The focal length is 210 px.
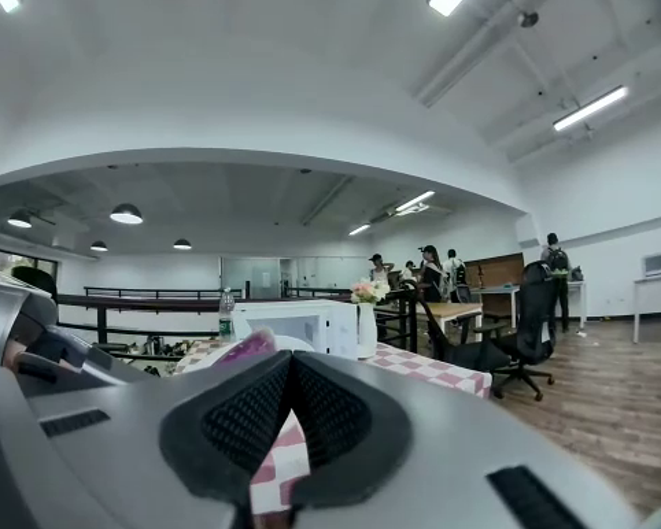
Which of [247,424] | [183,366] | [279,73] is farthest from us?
[279,73]

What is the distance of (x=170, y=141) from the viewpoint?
1155 mm

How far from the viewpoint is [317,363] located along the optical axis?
0.313ft

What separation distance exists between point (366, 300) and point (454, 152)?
2644 millimetres

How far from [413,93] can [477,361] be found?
10.177 feet

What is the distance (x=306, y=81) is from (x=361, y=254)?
4429 mm

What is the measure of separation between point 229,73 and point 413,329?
291.4cm

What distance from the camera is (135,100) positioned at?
3.290ft

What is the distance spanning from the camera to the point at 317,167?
175.5 centimetres

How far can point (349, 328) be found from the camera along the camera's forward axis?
2.518ft

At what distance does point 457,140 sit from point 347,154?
6.554 feet

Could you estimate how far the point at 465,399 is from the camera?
0.06 m

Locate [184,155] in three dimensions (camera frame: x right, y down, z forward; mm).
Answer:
(-1142, -877, 1272)

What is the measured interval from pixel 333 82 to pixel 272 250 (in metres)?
3.87

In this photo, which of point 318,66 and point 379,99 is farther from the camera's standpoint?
point 379,99

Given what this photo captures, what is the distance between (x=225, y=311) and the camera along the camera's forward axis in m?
0.94

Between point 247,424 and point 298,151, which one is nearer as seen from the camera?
point 247,424

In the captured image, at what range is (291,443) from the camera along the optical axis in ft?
1.16

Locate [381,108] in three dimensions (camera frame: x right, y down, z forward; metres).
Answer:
(0.634, -1.730, 1.996)

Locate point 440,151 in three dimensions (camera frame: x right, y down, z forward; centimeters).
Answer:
(143.1, -139.0, 231.3)

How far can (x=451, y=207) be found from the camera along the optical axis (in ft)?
15.48

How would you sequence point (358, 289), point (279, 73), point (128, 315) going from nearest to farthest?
point (358, 289) → point (279, 73) → point (128, 315)

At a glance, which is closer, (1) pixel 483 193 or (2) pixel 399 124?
(2) pixel 399 124
